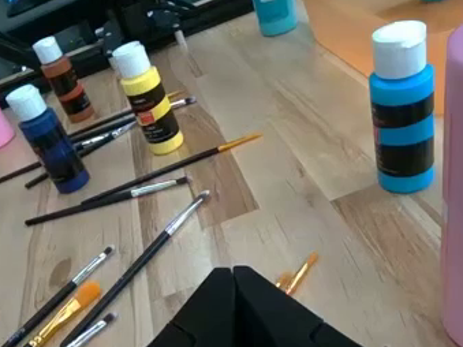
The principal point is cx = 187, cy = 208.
Could you estimate how far the yellow bottle is from the gripper's fingertips in each direction? Please give signed x, y, z in metres, where the axes are x forward, y right, z up.
=> (0.257, -0.057, 0.126)
